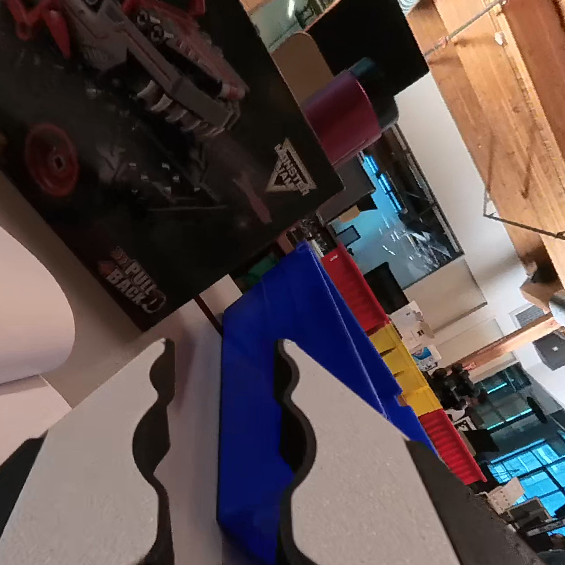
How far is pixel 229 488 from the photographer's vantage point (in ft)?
0.77

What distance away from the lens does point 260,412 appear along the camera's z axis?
10.83 inches

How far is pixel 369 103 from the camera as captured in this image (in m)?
0.42

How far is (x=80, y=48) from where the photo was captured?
0.23m

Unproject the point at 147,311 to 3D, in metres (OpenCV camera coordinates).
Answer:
(-0.082, 0.020, 0.275)

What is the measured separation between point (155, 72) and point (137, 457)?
0.672 feet

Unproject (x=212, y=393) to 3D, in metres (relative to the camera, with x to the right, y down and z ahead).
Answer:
(-0.051, 0.081, 0.320)

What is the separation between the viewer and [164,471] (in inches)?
8.24

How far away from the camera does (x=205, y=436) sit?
27.0 cm

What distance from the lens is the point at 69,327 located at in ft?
0.54

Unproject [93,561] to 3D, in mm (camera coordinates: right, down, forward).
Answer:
(-28, 41, 59)

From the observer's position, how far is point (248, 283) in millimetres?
1292

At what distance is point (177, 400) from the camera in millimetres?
266
